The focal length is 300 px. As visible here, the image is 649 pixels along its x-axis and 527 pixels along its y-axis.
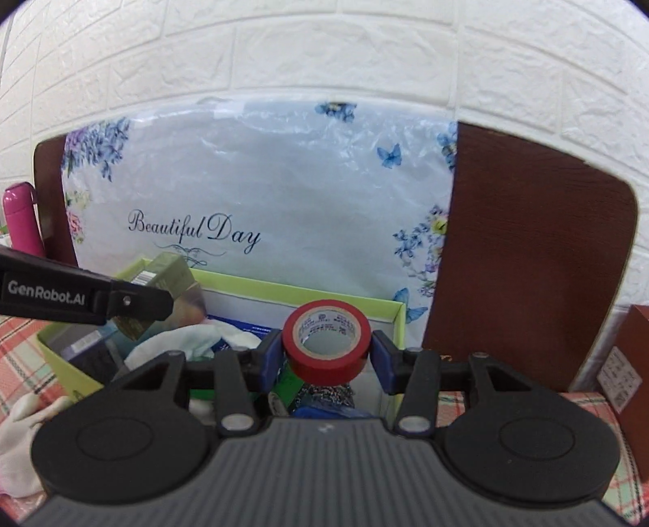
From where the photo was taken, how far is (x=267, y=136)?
22.6 centimetres

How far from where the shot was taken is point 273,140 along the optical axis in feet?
0.74

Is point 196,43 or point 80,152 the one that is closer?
point 196,43

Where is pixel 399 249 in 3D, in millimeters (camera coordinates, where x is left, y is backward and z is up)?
(-59, -236, 11)

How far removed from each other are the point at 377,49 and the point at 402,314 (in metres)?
0.22

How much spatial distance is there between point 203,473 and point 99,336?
0.695ft

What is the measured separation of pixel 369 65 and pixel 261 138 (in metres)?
0.11

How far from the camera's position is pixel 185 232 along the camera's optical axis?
277mm

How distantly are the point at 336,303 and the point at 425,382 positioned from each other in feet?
0.27

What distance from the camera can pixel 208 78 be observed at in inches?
9.36

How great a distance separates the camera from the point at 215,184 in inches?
9.88

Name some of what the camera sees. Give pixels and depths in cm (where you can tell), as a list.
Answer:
- white glove (20, 429)
- brown headboard (522, 259): 21.5 cm
- pink bottle (20, 219)

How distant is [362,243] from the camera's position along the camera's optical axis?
241 millimetres

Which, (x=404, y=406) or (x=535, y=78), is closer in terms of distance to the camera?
(x=404, y=406)

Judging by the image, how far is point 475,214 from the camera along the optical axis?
213 mm

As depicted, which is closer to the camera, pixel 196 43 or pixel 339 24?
pixel 339 24

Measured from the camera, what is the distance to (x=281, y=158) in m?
0.23

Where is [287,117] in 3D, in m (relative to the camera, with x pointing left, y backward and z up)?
(0.030, -0.218, 0.115)
